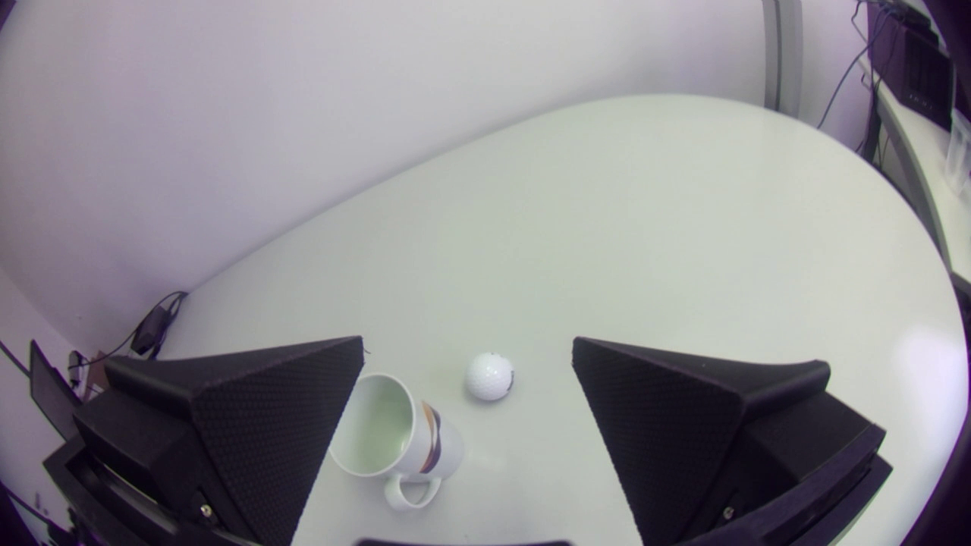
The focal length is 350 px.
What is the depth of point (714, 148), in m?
0.377
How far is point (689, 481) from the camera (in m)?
0.048
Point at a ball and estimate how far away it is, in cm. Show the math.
Pixel: (490, 375)
Edge pixels: (466, 377), (513, 377)
Span in the image = 513 - 466 = 47 px
True span ~ 4.0 cm
Depth = focal length * true span / span in the image = 350 * 4.0 / 47 = 29.8 cm
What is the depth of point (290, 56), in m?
0.451
